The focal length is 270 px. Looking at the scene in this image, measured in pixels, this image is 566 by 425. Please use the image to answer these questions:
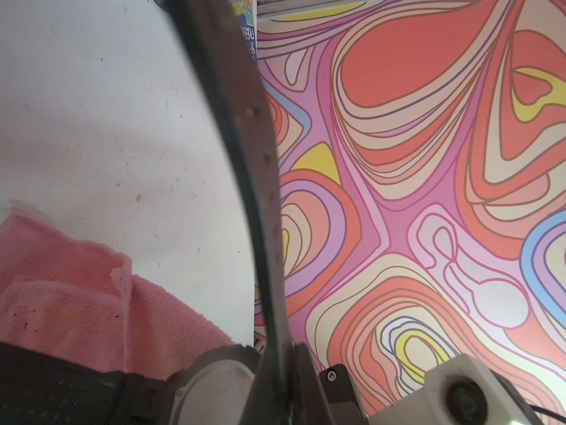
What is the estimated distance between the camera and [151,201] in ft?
0.95

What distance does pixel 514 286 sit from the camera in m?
0.49

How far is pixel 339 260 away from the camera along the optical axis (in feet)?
1.92

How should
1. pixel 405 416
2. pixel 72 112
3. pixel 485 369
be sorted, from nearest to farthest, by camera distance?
pixel 485 369 < pixel 405 416 < pixel 72 112

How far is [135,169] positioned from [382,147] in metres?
0.46

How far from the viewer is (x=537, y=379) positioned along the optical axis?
49.1 centimetres

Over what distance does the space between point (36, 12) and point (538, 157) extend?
697mm

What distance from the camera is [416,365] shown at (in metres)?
0.55

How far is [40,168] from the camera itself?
187mm

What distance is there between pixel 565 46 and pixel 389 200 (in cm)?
38.1

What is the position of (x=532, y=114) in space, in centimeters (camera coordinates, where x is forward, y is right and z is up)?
(47.6, 45.0, 16.6)

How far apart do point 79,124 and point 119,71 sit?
0.07 m

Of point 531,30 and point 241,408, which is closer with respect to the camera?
point 241,408

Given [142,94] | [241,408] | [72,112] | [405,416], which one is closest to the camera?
[241,408]

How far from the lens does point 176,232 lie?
332mm

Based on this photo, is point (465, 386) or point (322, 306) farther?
point (322, 306)

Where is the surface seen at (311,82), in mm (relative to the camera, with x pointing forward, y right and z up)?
(591, 64, 274)

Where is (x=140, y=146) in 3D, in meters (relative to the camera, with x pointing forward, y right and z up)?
(0.271, -0.148, 0.064)

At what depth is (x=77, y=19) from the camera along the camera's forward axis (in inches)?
8.15

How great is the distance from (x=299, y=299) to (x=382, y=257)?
0.676 ft

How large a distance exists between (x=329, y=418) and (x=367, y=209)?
20.80 inches

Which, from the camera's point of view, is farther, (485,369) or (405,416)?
(405,416)

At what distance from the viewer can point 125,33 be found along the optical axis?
0.25m
